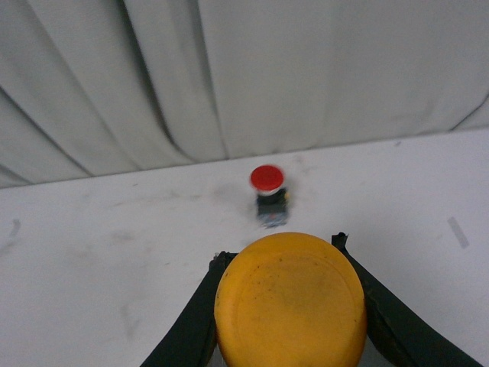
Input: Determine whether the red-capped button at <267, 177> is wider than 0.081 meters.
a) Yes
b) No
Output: b)
